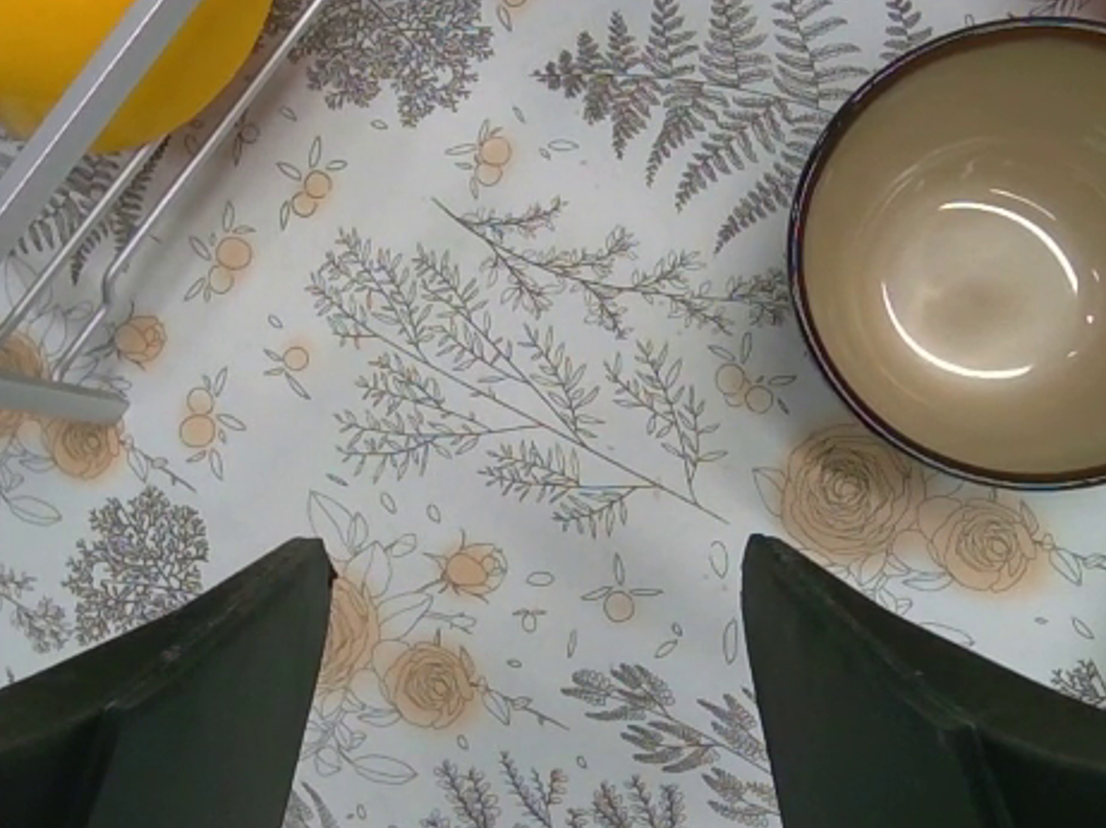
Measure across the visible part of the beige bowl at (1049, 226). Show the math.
Actual size ≈ 11.0 cm
Opposite edges: (1044, 20), (1044, 486)
Size in pixels = 486 - 20 = 466 px
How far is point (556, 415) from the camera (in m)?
0.294
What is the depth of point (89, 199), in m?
0.326
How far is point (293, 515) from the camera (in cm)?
30.6
